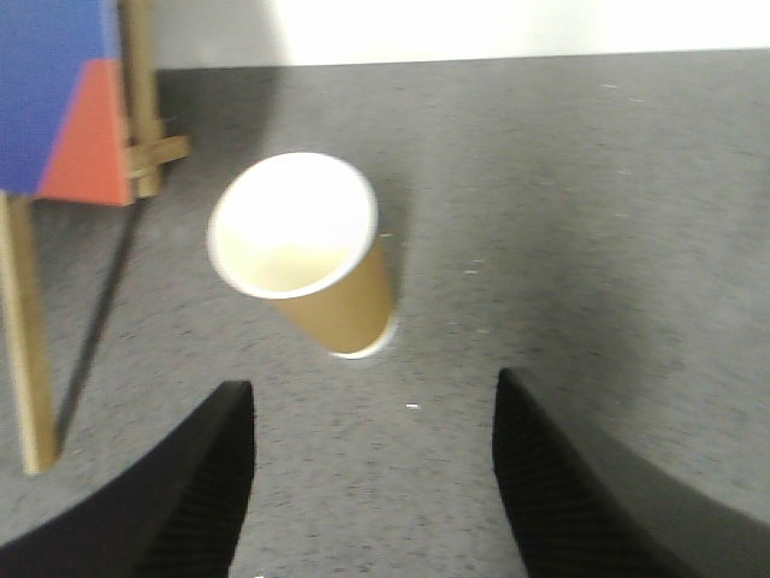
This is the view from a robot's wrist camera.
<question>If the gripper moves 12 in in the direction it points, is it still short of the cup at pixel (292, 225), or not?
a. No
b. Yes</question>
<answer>a. No</answer>
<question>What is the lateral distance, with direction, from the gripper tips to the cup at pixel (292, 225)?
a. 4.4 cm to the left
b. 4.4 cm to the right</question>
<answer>a. 4.4 cm to the left</answer>
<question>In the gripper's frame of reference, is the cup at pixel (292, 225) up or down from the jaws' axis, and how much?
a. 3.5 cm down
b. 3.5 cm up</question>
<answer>a. 3.5 cm down</answer>
